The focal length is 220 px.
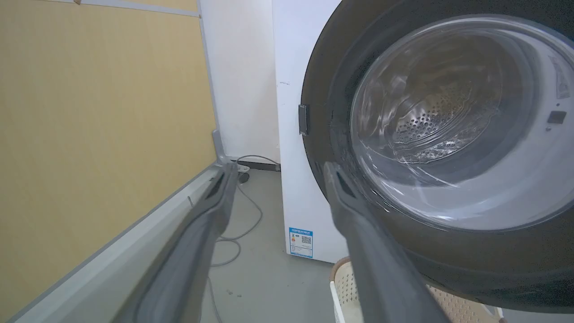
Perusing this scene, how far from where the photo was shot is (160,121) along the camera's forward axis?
828mm

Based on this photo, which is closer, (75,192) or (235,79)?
(75,192)

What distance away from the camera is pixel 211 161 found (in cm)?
115.5

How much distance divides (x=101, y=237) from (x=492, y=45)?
106.7 cm

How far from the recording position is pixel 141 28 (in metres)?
0.697

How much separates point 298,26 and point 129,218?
2.674 ft

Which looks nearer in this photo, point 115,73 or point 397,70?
point 397,70

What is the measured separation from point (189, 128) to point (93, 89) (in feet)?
1.327

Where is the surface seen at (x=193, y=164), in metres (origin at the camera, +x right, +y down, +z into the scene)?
(-0.428, 0.044, 1.032)

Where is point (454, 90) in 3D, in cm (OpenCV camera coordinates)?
(32.3, -12.3, 40.2)

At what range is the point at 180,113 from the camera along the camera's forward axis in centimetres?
91.5

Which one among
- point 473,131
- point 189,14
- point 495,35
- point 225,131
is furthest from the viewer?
point 225,131

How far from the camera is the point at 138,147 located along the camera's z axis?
2.478 ft

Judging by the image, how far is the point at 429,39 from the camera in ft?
1.157

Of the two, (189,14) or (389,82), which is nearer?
(389,82)

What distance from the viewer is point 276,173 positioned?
1192 mm

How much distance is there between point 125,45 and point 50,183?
0.444 m

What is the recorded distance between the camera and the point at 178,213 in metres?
0.942

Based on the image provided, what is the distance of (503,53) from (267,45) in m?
0.796

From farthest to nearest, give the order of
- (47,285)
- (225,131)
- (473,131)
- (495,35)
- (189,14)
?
(225,131) → (189,14) → (47,285) → (473,131) → (495,35)

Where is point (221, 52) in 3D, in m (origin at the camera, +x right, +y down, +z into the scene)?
(-0.291, -0.471, 0.999)

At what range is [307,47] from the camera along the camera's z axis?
0.405 meters

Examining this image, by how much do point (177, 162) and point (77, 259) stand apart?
0.451 metres
